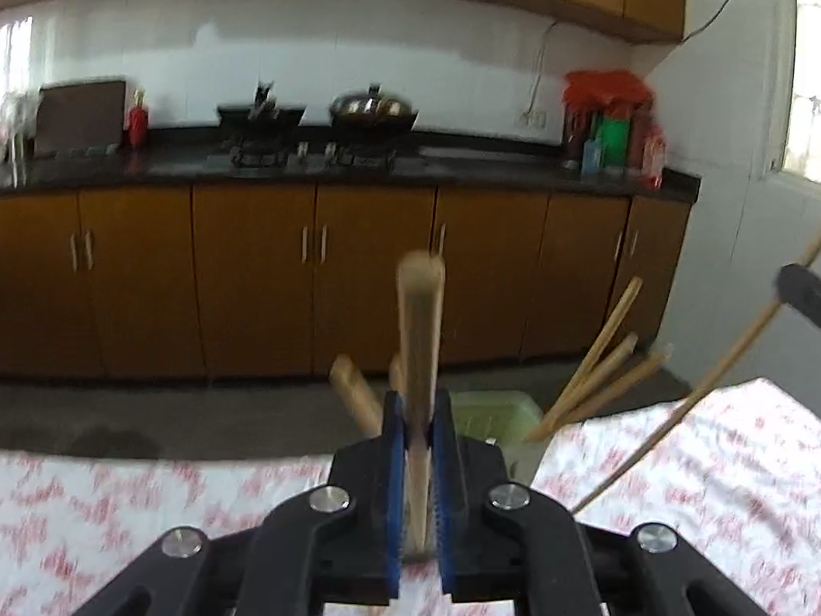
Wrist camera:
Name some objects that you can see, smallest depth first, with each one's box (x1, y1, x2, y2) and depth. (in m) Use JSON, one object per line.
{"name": "green container", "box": [451, 392, 542, 445], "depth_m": 0.376}
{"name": "gas stove", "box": [230, 141, 290, 169], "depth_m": 1.420}
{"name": "red bottle", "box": [127, 89, 149, 150], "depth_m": 1.500}
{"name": "gas stove", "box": [329, 144, 398, 172], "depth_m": 1.525}
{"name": "red bottle", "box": [642, 124, 667, 189], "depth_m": 1.696}
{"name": "red plastic bag", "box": [563, 70, 654, 118], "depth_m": 1.829}
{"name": "green container", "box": [599, 117, 631, 169], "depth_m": 1.887}

